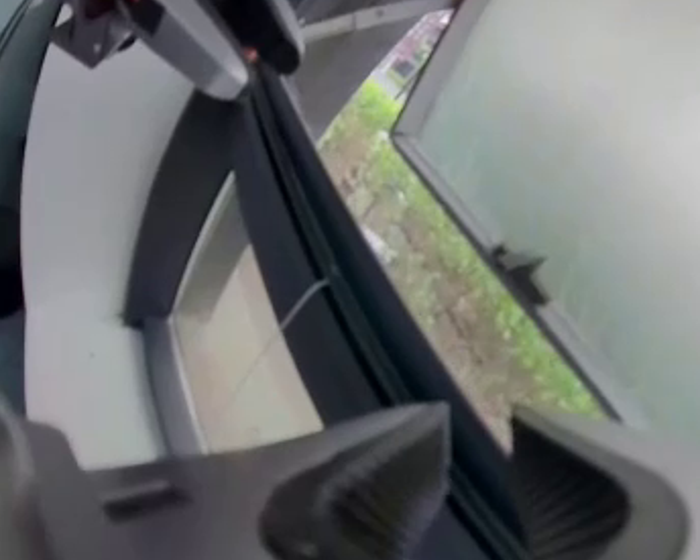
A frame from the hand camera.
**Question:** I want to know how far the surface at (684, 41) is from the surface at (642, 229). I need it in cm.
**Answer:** 25.6 centimetres.

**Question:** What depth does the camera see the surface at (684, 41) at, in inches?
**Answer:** 5.9 inches.

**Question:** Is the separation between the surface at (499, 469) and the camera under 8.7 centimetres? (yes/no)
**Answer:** No.

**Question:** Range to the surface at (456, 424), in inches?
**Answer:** 5.8 inches.

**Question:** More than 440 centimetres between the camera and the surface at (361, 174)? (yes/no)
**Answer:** No.

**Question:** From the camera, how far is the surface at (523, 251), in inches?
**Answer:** 16.1 inches.

